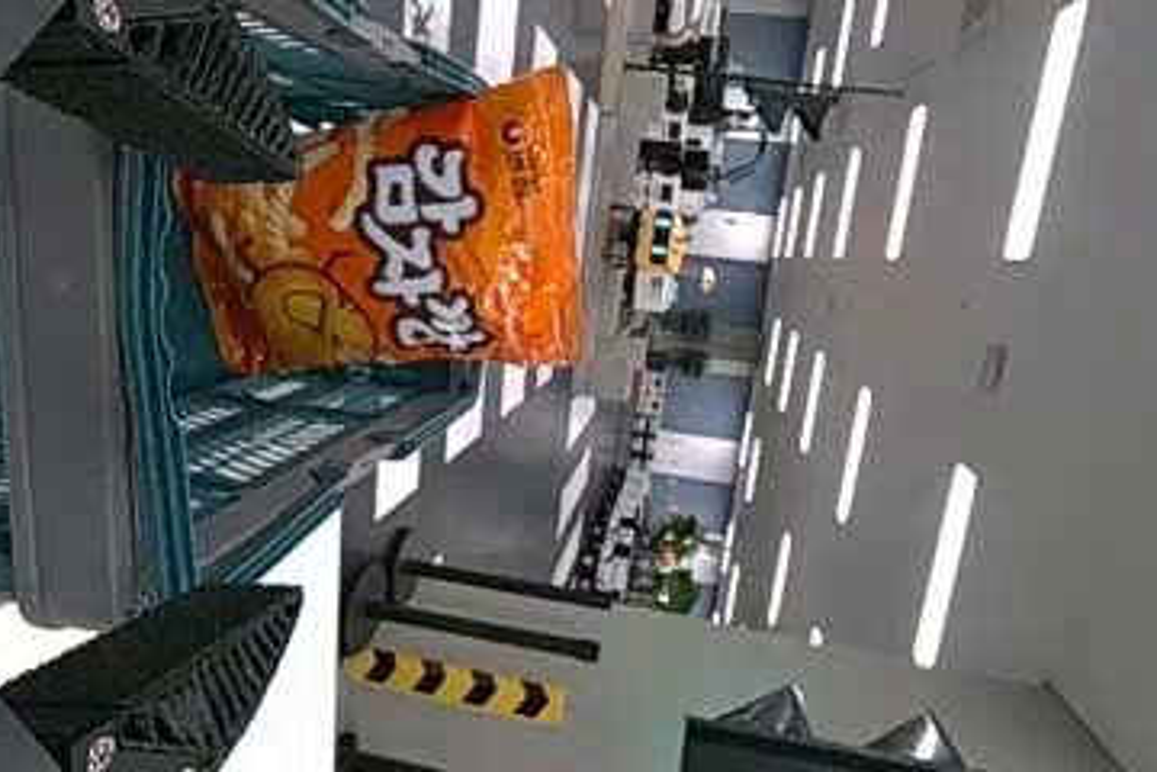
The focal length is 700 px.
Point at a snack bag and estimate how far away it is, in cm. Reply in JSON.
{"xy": [393, 258], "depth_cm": 38.3}
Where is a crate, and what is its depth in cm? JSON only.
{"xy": [168, 468], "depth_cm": 19.2}
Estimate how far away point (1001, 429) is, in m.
3.540
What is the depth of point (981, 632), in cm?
342.8
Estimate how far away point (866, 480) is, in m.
5.740
